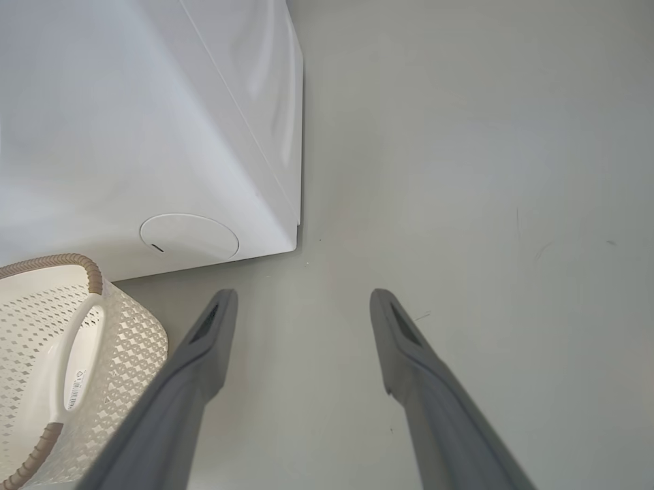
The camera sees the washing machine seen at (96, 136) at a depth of twenty-two centimetres.
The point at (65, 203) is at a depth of twenty-nine centimetres.
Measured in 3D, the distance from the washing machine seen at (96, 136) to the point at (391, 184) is thirty-one centimetres.
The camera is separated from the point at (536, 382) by twenty-eight centimetres.
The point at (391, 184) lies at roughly forty-one centimetres from the camera.
